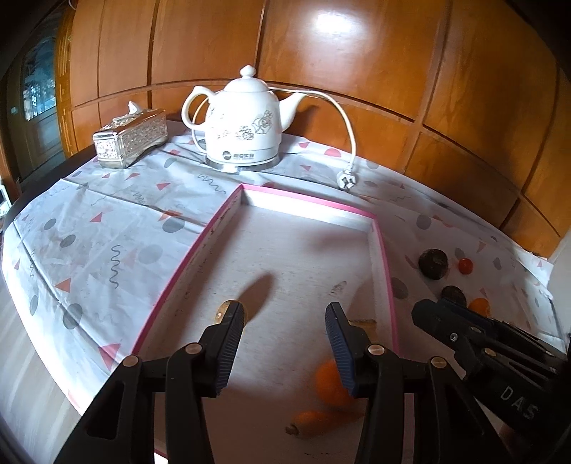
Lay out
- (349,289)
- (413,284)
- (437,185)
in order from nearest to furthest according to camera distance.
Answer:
(349,289)
(413,284)
(437,185)

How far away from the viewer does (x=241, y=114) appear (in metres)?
0.306

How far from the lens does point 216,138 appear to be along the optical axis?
0.339 m

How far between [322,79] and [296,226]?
355 mm

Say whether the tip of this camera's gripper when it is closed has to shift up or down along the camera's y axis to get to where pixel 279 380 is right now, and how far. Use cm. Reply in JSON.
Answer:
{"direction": "down", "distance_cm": 6.4}

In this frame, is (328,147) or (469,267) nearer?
(469,267)

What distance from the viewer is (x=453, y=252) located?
31.1 cm

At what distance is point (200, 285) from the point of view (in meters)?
0.193

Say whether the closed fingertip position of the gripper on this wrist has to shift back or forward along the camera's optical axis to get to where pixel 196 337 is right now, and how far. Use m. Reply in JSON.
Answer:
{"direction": "forward", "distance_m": 0.026}

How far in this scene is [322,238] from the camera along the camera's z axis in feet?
0.863

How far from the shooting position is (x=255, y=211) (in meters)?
0.285

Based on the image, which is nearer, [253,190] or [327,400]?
[327,400]

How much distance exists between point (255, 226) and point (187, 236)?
0.083 meters

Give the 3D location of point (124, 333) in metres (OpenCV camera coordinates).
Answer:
(-0.140, 0.074, 0.144)

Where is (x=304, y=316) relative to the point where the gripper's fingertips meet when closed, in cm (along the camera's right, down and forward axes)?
(1.9, 2.5, 5.6)

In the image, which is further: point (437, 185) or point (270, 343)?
point (437, 185)

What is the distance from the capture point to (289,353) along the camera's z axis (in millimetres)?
160

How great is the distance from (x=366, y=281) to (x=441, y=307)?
0.120 m

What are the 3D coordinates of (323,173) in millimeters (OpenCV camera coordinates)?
(79, -147, 407)

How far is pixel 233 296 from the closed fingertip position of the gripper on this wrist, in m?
0.075

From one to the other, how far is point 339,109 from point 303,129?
0.137 m

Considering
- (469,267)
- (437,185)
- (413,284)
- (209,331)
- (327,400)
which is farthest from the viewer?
(437,185)

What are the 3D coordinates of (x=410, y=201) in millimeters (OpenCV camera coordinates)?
(260, -98, 389)

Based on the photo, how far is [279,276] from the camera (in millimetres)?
214

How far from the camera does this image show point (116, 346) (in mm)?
133

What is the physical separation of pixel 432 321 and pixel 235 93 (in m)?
0.398

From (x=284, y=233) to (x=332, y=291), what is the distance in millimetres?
92
